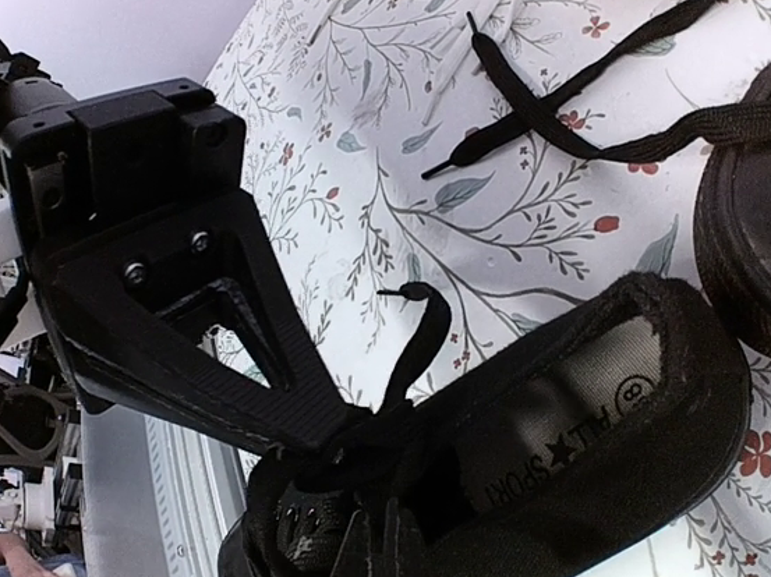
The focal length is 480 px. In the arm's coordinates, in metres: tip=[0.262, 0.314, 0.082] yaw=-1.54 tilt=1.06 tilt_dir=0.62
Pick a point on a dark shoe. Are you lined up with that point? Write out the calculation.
Dark shoe: at (759, 243)
Going straight down, the gripper lands at: (520, 502)
Offset right in the picture ≈ 0.082 m
Offset up in the picture ≈ 0.051 m
Picture right, in the arm's axes = (cos(yaw), sin(yaw)) = (cos(-1.54), sin(-1.54)) = (0.031, -1.000)
Picture up, in the arm's axes = (-sin(yaw), cos(yaw)) = (1.000, 0.031)
Move = offset right · picture right + offset up · picture up = 0.082 · (0.031, -1.000) + 0.051 · (1.000, 0.031) = (0.054, -0.080) m
Target = tip + move = (0.262, 0.314) + (0.054, -0.080) = (0.316, 0.234) m
Distance to move = √(0.054² + (-0.080)²) = 0.097 m
Lined up (within 0.02 m)? 0.097 ≥ 0.02, so no
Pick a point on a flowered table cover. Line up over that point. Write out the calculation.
Flowered table cover: at (523, 233)
Going straight down, the gripper lands at: (520, 502)
Offset right in the picture ≈ 0.003 m
Offset up in the picture ≈ 0.097 m
Picture right, in the arm's axes = (cos(yaw), sin(yaw)) = (cos(-1.54), sin(-1.54)) = (0.031, -1.000)
Picture up, in the arm's axes = (-sin(yaw), cos(yaw)) = (1.000, 0.031)
Move = offset right · picture right + offset up · picture up = 0.003 · (0.031, -1.000) + 0.097 · (1.000, 0.031) = (0.097, 0.000) m
Target = tip + move = (0.262, 0.314) + (0.097, 0.000) = (0.359, 0.314) m
Distance to move = √(0.097² + 0.000²) = 0.097 m
Lined up before the move (within 0.02 m)? 0.097 ≥ 0.02, so no
